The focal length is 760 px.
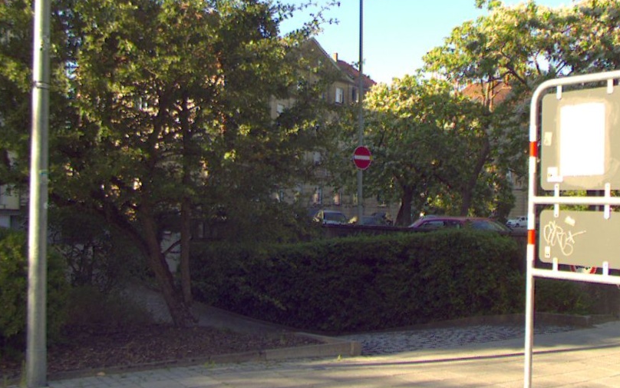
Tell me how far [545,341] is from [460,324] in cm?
187

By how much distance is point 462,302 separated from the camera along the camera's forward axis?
38.2 ft

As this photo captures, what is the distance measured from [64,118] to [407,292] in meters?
7.32

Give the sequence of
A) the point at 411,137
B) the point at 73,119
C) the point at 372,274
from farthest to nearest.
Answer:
the point at 411,137
the point at 372,274
the point at 73,119

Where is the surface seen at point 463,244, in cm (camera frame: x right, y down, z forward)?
(228, 73, 1143)

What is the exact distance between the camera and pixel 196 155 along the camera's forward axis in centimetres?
673

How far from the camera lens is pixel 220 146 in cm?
660

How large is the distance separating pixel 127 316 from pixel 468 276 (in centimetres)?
526

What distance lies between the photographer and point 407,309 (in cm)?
1266

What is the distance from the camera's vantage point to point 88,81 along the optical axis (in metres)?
5.88

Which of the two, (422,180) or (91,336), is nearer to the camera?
(91,336)

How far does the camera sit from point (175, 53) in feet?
19.6

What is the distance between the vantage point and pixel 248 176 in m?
7.78

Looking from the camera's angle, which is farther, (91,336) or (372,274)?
(372,274)

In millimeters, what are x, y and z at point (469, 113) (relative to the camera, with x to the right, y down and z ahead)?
(7971, -3883, 38792)

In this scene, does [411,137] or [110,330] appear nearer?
[110,330]

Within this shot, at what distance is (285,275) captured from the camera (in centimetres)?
1541

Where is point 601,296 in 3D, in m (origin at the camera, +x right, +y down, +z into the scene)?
(4.01, 1.36, 10.62)

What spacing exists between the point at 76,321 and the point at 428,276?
20.7 feet

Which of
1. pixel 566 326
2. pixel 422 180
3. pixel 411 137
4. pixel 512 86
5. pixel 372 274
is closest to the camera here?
pixel 566 326

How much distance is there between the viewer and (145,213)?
297 inches

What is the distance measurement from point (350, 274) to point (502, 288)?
3354 millimetres

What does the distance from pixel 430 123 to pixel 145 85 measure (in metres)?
34.0
